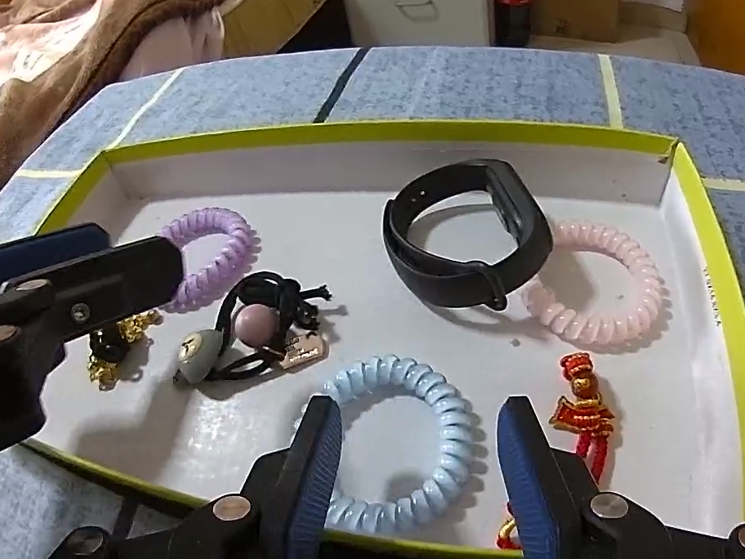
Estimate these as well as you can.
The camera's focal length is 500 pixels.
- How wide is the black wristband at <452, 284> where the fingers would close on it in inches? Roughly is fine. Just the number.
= 2
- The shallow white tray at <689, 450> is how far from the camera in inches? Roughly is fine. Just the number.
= 5
